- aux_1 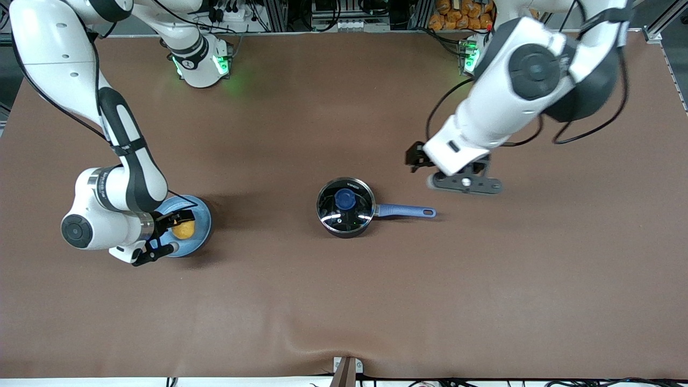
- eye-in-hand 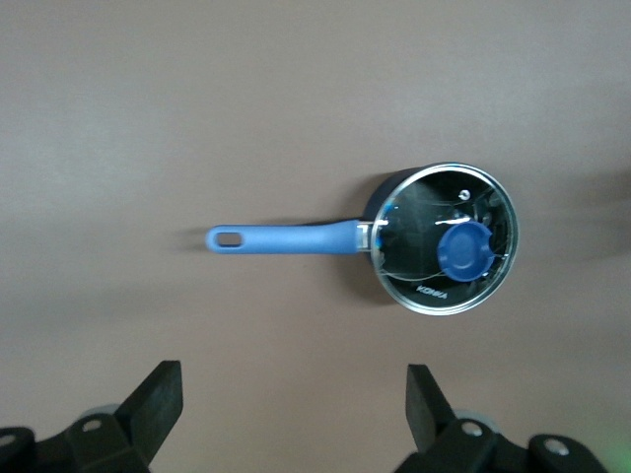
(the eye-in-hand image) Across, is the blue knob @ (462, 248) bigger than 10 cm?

no

